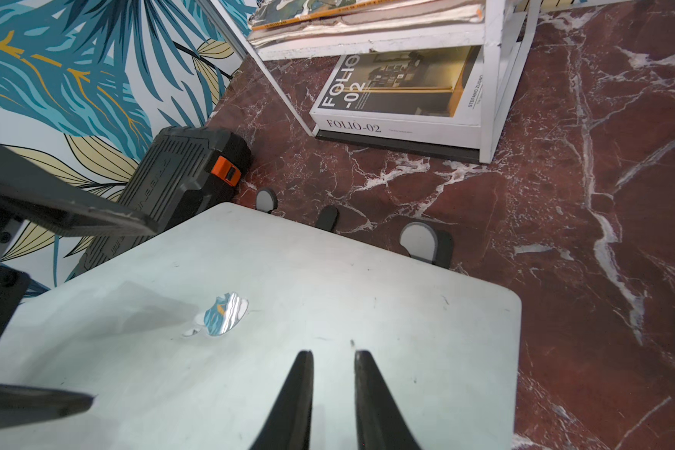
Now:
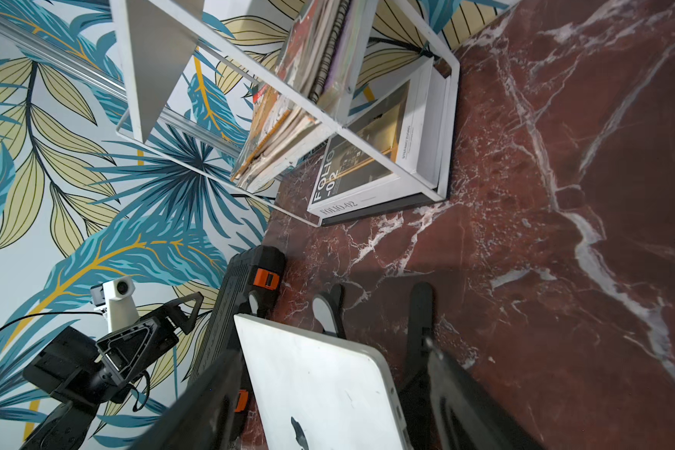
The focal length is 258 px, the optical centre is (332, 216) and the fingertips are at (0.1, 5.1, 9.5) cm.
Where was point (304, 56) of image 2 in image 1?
out of view
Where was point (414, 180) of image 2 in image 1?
[475, 135]
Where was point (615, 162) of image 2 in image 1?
[645, 189]
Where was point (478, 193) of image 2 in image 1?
[520, 170]
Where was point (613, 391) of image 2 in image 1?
[595, 341]
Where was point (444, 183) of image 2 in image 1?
[491, 148]
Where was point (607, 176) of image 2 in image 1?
[636, 197]
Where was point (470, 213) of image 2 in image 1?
[507, 185]
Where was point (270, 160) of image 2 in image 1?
[347, 32]
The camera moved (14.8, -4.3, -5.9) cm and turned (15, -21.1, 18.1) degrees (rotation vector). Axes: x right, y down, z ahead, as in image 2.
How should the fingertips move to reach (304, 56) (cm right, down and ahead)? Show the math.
In image 1: out of view, so can't triangulate
Depth by eye ≈ 23.9 cm
Right of the camera ≈ -2.6 cm
Down from the camera ≈ -13.8 cm
Offset = (right, down, depth) - fingertips = (-2.6, -13.8, 23.9) - (0.1, 5.1, 9.5) = (-2.7, -18.9, 14.4) cm
Between the fingers? no
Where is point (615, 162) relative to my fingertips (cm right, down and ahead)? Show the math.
In image 1: (645, 189)
Lens distortion: small
Without the rotation = (645, 189) rotated by (-15, 21.1, -18.1) degrees = (998, 65)
Parallax in x = 998 - 615 = 383 px
Pixels from centre = 998 - 332 = 666 px
Depth = (focal length * move right - pixels from centre * move ahead) / parallax = (258 * 14.8 - 666 * (-5.9)) / 383 = (3818.4 - (-3929.4)) / 383 = 7747.8 / 383 = 20.2 cm
Right of the camera ≈ 22.2 cm
Down from the camera ≈ -3.9 cm
Offset = (right, down, depth) - fingertips = (22.2, -3.9, 20.2) - (0.1, 5.1, 9.5) = (22.1, -9.0, 10.7) cm
Between the fingers? no
